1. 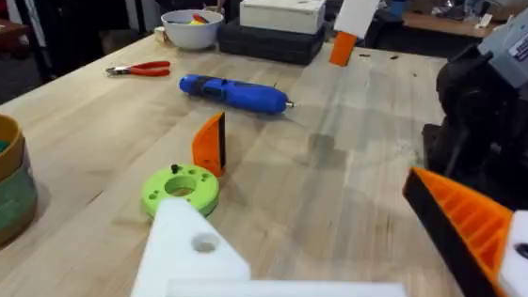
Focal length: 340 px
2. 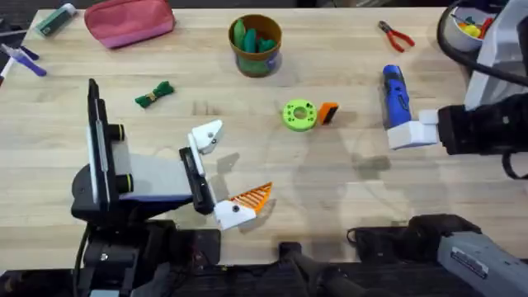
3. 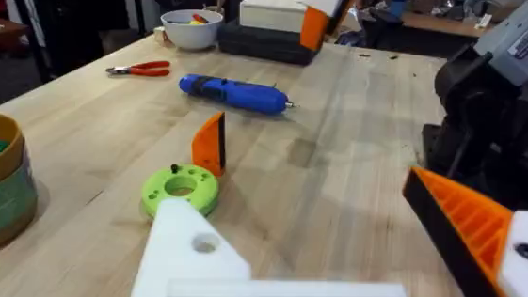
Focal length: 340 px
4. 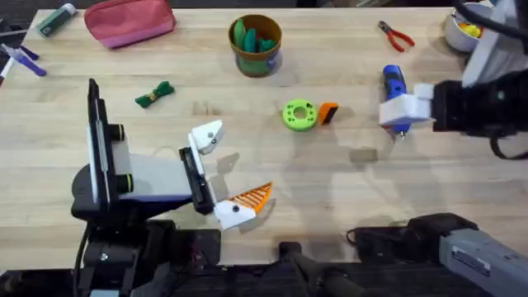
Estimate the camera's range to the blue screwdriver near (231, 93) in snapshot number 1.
Approx. 590 mm.
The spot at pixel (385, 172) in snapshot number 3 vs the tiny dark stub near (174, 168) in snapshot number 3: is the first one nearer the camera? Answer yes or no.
No.
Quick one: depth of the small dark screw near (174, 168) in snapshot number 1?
Approx. 414 mm.
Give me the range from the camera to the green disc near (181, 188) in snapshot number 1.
Approx. 417 mm.
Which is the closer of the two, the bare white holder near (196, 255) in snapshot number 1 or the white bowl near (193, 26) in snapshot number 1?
The bare white holder.
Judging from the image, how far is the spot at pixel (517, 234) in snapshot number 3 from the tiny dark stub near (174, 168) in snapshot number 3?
Approx. 342 mm.
